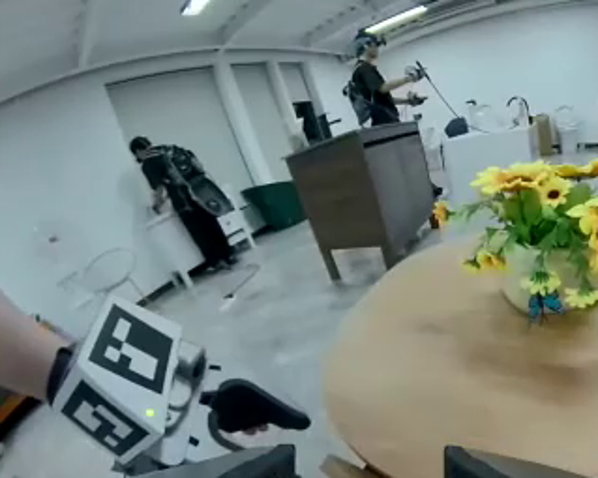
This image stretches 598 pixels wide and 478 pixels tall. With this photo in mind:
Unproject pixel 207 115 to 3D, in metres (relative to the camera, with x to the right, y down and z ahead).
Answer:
(-1.324, -1.768, 4.105)

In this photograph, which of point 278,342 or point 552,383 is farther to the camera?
point 278,342

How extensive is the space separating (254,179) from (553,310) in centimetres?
451.3

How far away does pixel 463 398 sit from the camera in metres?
0.191

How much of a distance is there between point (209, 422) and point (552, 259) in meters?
0.322

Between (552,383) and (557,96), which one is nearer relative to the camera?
(552,383)

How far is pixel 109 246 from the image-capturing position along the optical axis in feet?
9.866

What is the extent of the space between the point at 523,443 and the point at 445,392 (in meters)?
0.085

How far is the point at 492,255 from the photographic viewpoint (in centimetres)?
23.2

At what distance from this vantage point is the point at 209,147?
4.094m

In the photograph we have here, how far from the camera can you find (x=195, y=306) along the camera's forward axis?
2.349m

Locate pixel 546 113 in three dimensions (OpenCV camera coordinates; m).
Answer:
(3.957, -2.437, 3.675)

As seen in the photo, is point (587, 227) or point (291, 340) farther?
point (291, 340)

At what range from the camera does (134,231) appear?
3.200 metres

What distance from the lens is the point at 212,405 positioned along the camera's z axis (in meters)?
0.214

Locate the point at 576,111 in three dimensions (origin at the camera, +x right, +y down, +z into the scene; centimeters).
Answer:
(430.0, -247.1, 328.8)

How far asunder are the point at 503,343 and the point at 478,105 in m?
5.755

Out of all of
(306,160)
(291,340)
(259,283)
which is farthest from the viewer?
(259,283)

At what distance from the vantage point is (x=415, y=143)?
1.694 metres

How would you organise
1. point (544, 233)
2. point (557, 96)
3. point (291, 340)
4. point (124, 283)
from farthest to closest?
1. point (557, 96)
2. point (124, 283)
3. point (291, 340)
4. point (544, 233)

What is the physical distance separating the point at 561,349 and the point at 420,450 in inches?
6.83

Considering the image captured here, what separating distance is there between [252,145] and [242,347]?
3.598 m

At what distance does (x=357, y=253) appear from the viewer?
2021 millimetres
